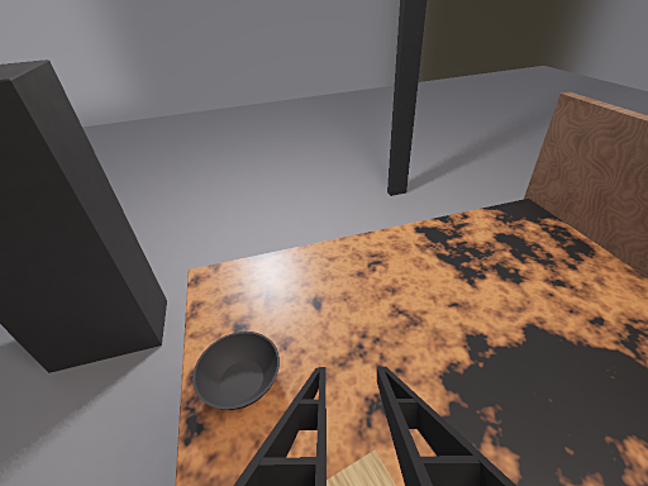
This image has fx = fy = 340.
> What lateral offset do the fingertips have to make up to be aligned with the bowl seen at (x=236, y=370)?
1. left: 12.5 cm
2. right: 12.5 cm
1
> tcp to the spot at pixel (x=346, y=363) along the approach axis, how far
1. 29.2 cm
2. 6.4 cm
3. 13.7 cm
1
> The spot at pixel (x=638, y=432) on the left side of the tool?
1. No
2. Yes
1
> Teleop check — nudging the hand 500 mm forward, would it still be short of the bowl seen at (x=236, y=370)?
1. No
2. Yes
1
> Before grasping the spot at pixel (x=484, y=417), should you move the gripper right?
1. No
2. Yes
2
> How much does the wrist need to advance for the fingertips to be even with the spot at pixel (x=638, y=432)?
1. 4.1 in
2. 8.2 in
2
